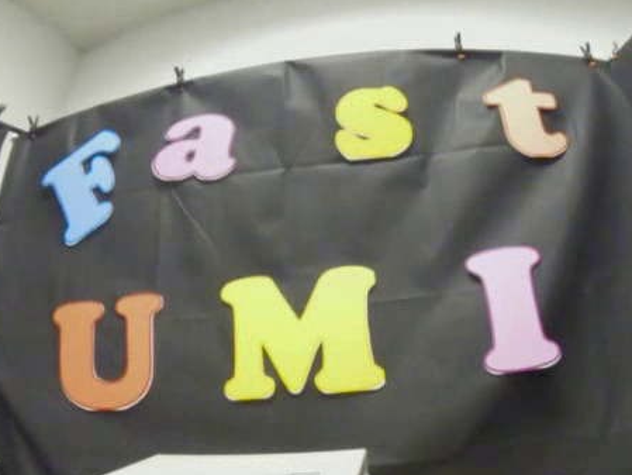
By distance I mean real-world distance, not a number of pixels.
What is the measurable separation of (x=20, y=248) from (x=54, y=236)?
13.1cm

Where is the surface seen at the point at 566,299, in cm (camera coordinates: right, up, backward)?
(54.7, -12.9, -87.3)

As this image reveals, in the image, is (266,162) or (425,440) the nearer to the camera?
(425,440)

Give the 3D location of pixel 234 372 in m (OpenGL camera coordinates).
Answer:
(-0.190, -0.338, -0.968)

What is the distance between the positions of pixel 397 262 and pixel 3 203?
121.1 cm

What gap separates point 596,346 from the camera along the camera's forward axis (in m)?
0.81

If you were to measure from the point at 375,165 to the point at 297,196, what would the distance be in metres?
0.20

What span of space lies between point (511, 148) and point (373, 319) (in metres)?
0.59

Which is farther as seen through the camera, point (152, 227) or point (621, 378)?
point (152, 227)

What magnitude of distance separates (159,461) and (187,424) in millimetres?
202

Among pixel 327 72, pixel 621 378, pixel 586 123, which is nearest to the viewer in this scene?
pixel 621 378

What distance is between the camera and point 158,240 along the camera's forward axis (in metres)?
1.10

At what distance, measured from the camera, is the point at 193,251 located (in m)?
1.07

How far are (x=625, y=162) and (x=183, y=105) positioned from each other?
1.19m

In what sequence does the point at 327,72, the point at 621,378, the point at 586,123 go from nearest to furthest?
the point at 621,378, the point at 586,123, the point at 327,72

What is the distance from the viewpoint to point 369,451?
2.739ft

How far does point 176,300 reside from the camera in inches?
40.79

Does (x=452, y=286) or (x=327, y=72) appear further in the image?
(x=327, y=72)

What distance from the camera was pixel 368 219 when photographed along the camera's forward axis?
3.444ft

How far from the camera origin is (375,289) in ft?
3.25

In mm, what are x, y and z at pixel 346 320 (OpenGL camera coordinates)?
(68, -206, -969)

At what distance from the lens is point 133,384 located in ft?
3.22

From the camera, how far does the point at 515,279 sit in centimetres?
91.0
